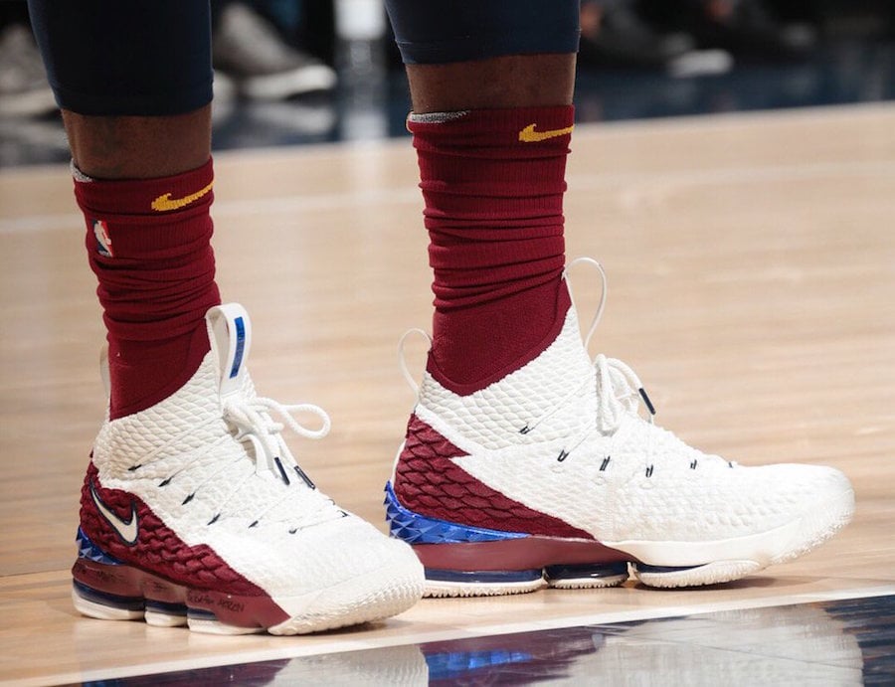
depth to the shoelace @ (271,431)	196 cm.
camera range to the spot at pixel (637,496)	197 cm.
the basketball shoe @ (588,485) depth estimate	197 cm.
distance between the shoelace @ (271,431) and the maroon midsole @ (517,554)	20 cm.
